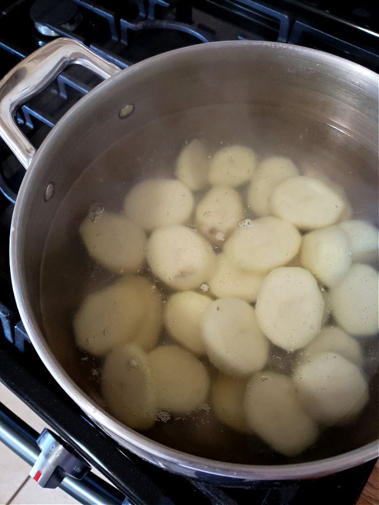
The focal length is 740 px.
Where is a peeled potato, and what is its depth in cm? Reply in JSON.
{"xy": [278, 413], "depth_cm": 59.3}
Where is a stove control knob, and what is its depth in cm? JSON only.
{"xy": [56, 462], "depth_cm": 57.9}
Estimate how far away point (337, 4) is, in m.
0.67
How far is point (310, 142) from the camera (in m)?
0.74
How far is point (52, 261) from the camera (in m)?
0.64
